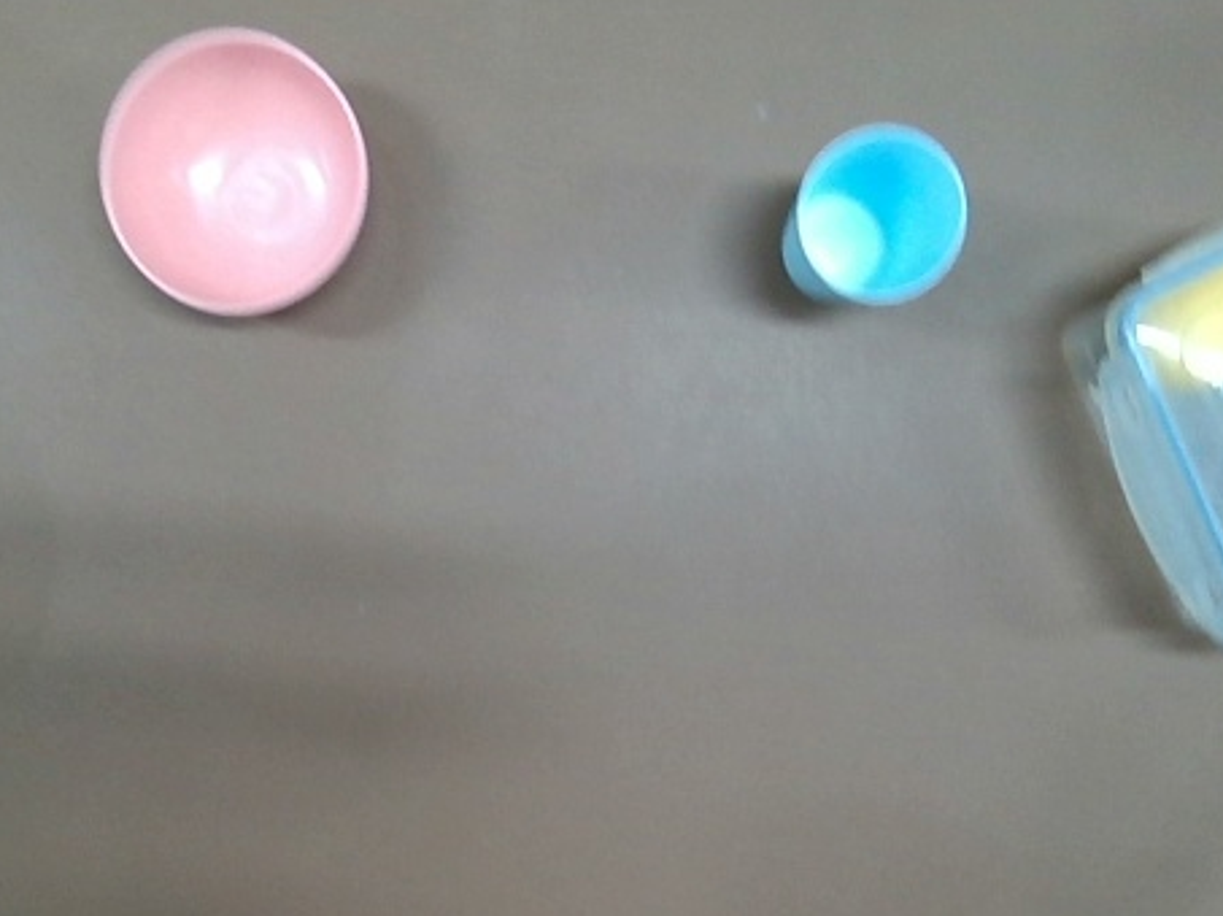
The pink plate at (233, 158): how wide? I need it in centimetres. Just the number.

13.4

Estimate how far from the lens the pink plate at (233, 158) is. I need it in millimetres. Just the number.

553

